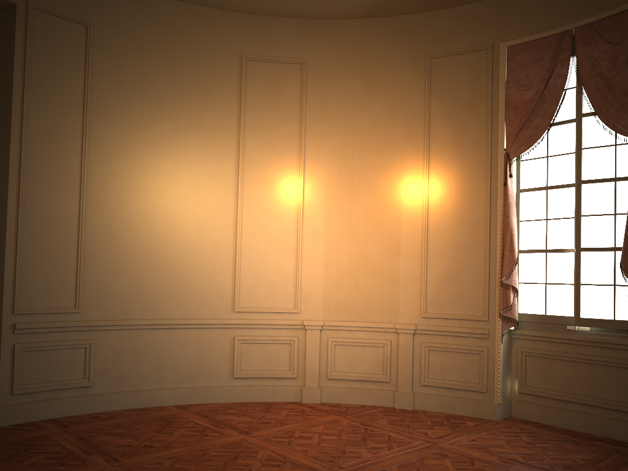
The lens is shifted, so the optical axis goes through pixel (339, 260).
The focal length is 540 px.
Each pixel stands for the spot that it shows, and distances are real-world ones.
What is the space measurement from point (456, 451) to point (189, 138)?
13.3 feet

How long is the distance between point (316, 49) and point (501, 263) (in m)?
3.12

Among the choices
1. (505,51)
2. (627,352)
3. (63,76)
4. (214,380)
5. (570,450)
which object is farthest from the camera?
(214,380)

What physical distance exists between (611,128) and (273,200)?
338 centimetres

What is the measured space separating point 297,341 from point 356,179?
189cm

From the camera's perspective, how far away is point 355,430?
4856 millimetres

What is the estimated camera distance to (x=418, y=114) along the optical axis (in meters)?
5.86

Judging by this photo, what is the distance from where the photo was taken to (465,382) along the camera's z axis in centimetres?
552

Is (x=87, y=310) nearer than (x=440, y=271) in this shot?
Yes

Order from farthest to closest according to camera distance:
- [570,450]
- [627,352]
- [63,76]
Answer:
[63,76] > [627,352] > [570,450]

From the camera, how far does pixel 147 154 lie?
559cm

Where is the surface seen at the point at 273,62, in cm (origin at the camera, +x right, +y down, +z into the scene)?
(-73, -221, 605)

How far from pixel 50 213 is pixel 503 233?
4.29m

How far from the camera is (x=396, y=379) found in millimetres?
5822

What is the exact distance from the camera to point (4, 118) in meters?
4.85

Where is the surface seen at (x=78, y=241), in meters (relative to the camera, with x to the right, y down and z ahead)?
(-2.49, -0.18, 5.19)

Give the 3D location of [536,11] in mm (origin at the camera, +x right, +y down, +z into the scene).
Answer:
(1917, -2417, 5287)

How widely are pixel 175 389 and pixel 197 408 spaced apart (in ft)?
1.10

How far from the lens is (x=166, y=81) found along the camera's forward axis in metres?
5.70

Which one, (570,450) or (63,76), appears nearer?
(570,450)

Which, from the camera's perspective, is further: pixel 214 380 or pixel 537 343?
pixel 214 380

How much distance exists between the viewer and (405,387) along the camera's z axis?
574cm

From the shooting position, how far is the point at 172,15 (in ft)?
18.8
